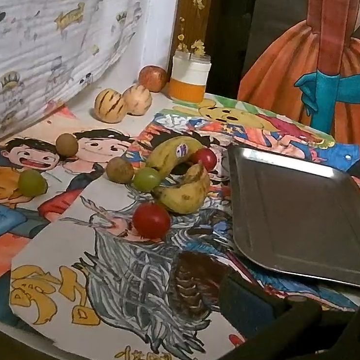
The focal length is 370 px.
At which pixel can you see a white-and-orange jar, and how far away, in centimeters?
(191, 76), 74.1 centimeters

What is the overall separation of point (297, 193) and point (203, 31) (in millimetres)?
501

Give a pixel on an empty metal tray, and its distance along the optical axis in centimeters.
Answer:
(310, 212), 41.9 centimeters

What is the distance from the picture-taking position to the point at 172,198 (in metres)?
0.324

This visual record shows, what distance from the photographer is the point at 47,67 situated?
40.8cm

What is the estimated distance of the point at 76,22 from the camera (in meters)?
0.441

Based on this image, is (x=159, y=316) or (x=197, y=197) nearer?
(x=159, y=316)

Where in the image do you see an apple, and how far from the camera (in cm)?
[153,78], 78.3 cm

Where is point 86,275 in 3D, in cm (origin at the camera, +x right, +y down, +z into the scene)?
(-6.1, 6.5, 23.1)

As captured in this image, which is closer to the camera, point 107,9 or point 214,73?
point 107,9

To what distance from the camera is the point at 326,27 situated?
91.0 centimetres

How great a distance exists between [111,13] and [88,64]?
10.3 cm

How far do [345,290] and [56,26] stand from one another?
42.7cm

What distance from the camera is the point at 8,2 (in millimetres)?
295

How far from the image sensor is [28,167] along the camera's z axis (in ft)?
1.180

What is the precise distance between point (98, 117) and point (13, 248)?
0.355 meters

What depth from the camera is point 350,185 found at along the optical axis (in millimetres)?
499

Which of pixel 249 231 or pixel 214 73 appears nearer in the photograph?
pixel 249 231

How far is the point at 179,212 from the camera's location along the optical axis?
33.1 cm

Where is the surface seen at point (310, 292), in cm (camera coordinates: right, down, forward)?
(11.4, 9.2, 28.4)
